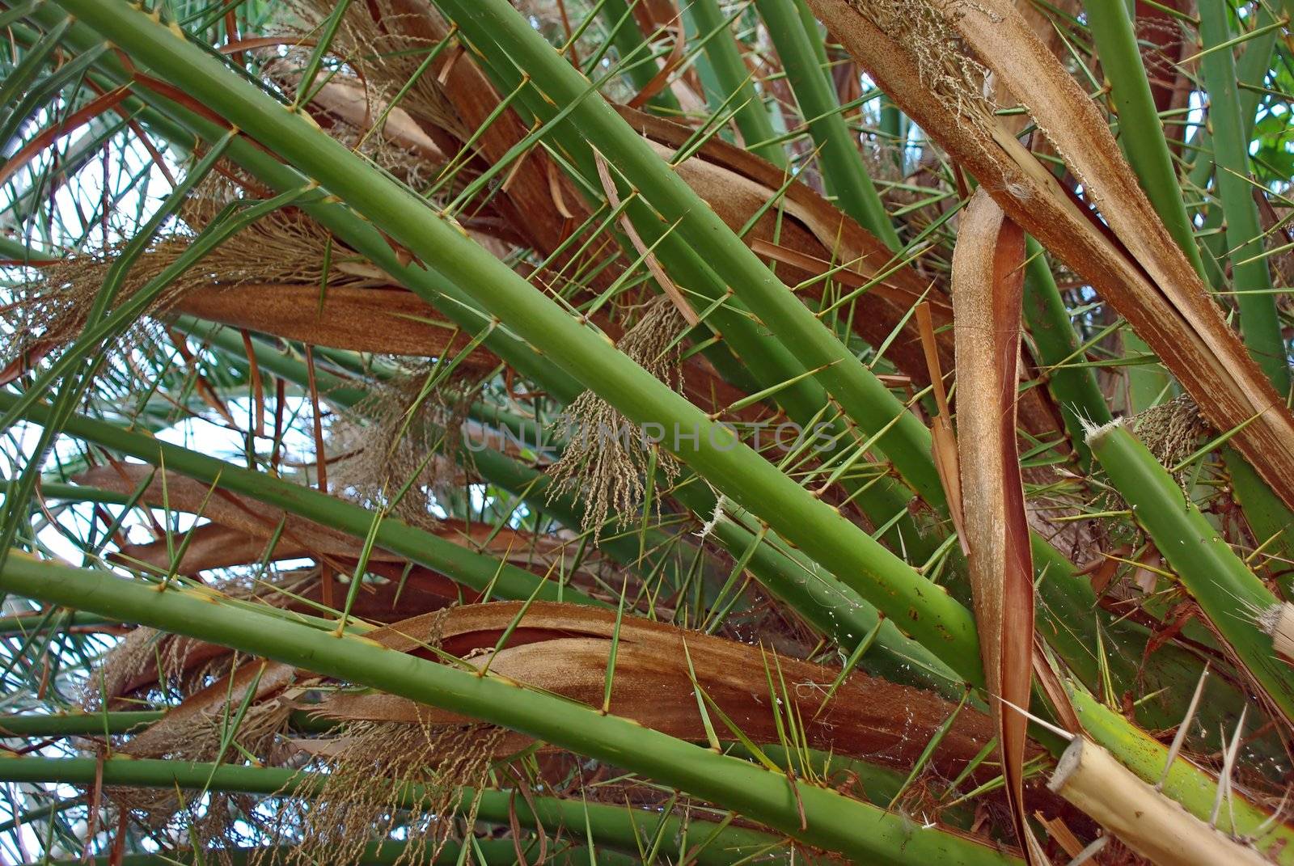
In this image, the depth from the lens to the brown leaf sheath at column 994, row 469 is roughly 36.1 in.
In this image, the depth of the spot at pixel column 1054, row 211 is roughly 37.5 in.
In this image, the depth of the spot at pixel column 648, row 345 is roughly 42.1 in.
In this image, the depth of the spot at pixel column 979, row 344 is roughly 37.5 in.
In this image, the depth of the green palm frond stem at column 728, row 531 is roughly 42.2 in.
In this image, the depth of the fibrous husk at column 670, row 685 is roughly 38.5 in.
